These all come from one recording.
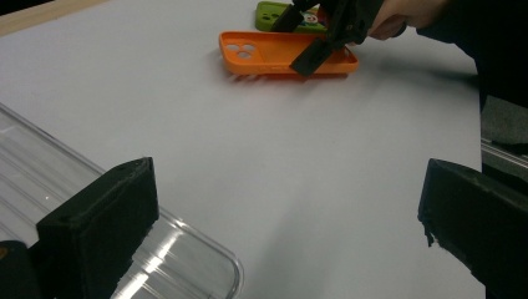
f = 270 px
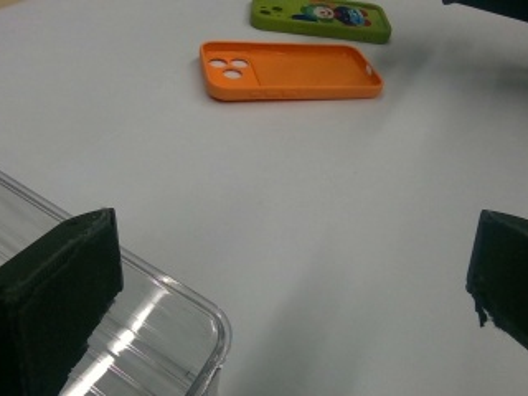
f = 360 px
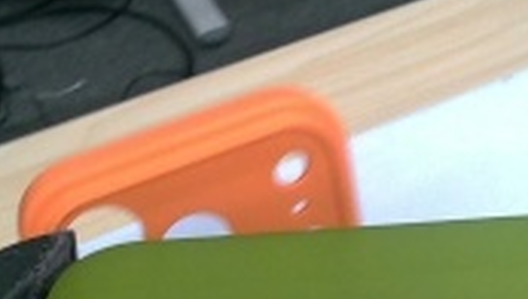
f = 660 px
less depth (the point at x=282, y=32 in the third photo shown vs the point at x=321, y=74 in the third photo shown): point at x=321, y=74 in the third photo shown
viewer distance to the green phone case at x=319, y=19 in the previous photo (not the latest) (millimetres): 380
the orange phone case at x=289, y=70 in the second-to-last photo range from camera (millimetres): 324
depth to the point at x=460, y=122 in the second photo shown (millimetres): 306
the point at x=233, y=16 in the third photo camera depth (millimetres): 1531
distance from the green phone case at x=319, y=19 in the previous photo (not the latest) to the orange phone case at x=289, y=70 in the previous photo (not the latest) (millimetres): 100
